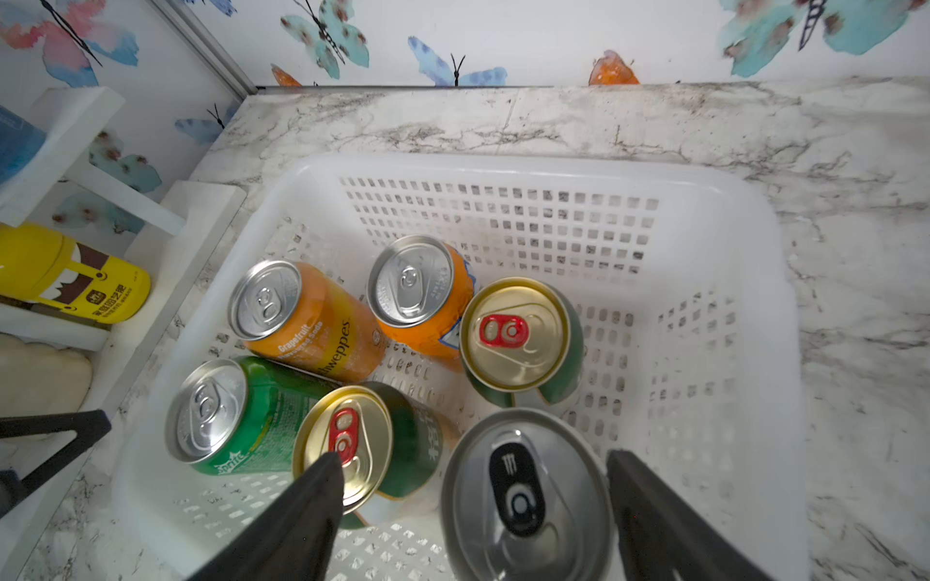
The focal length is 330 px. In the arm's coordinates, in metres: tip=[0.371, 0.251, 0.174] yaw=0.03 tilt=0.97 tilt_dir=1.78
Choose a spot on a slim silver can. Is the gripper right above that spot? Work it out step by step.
Slim silver can: at (524, 492)
Going straight down, the gripper lands at: (478, 474)
Error right in the image ≈ 0.015 m
Error up in the image ≈ -0.005 m
Image right, in the arm's axes = (cos(yaw), sin(yaw)) = (cos(0.03), sin(0.03)) = (1.000, 0.030)
Image up, in the arm's axes = (-sin(yaw), cos(yaw)) = (-0.030, 1.000)
Move = error right × image right + error up × image up = 0.015 × (1.000, 0.030) + (-0.005) × (-0.030, 1.000) = (0.015, -0.005) m
Target = tip + move = (0.371, 0.251) + (0.015, -0.005) = (0.386, 0.246) m
Length of the move = √(0.015² + (-0.005)²) = 0.016 m
Lined up (within 0.02 m)? 0.016 < 0.02, so yes
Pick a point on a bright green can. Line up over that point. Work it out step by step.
Bright green can: at (225, 416)
Going straight down, the gripper lands at: (478, 474)
Error right in the image ≈ -0.153 m
Error up in the image ≈ 0.025 m
Image right, in the arm's axes = (cos(yaw), sin(yaw)) = (cos(0.03), sin(0.03)) = (1.000, 0.030)
Image up, in the arm's axes = (-sin(yaw), cos(yaw)) = (-0.030, 1.000)
Move = error right × image right + error up × image up = -0.153 × (1.000, 0.030) + 0.025 × (-0.030, 1.000) = (-0.154, 0.020) m
Target = tip + move = (0.371, 0.251) + (-0.154, 0.020) = (0.217, 0.271) m
Length of the move = √((-0.154)² + 0.020²) = 0.155 m
Lined up before moving (within 0.02 m)? 0.155 ≥ 0.02, so no
